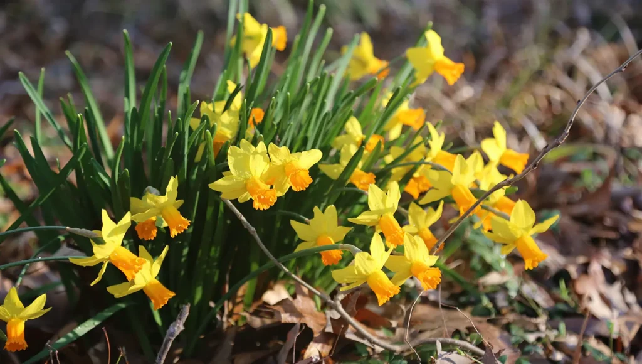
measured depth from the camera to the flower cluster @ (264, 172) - 684 mm
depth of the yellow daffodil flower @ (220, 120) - 751 mm
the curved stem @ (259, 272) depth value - 728 mm
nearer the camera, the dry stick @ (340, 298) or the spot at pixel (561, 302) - The dry stick @ (340, 298)
